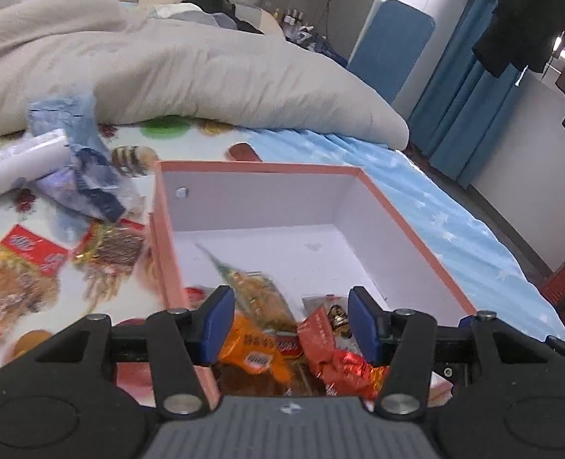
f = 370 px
<question>Note to self: check how much farther the grey duvet at pixel (x=120, y=67) is from the camera than the orange-rimmed white box at pixel (x=403, y=228). (Unit: m) Use a full sentence.</question>
<answer>Depth-wise, the grey duvet at pixel (x=120, y=67) exceeds the orange-rimmed white box at pixel (x=403, y=228) by 0.112 meters.</answer>
<question>Estimate depth: the white tube at pixel (x=3, y=170). (Unit: m) Use a full sentence.</question>
<answer>The estimated depth of the white tube at pixel (x=3, y=170) from the camera is 0.397 meters.</answer>
<question>What's the range from the camera to pixel (x=44, y=130), in m? Tell me briefly.</question>
<answer>The z-distance from the camera to pixel (x=44, y=130) is 0.491 meters.</answer>
<question>depth from camera for the red pack at pixel (x=333, y=352)
(Unit: m) Use a full sentence.</question>
<answer>The red pack at pixel (x=333, y=352) is at a depth of 0.387 meters.</answer>
<question>Is the camera more than 2 meters away from pixel (x=378, y=162)? Reply YES or NO.</question>
<answer>NO.</answer>
<question>What's the depth of pixel (x=154, y=117) in this frame, in m? Use a full sentence.</question>
<answer>From where the picture was taken, pixel (x=154, y=117) is about 0.681 meters away.</answer>
<question>I'd like to know how much farther pixel (x=272, y=138) is than pixel (x=351, y=222) from where the camera is. (Unit: m) Use a full sentence.</question>
<answer>Along the depth axis, pixel (x=272, y=138) lies beyond pixel (x=351, y=222) by 0.197 meters.</answer>
